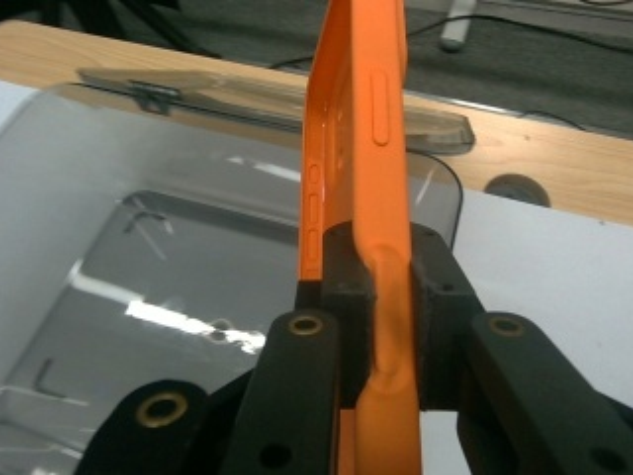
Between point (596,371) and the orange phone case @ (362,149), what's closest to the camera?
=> The orange phone case @ (362,149).
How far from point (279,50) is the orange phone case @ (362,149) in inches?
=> 54.3 inches.
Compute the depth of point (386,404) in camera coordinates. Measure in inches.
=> 2.9 inches.
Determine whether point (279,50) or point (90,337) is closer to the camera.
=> Point (90,337).
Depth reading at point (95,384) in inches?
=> 10.0 inches.
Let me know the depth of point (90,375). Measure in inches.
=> 10.2 inches.
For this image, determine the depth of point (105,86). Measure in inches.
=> 9.4 inches.
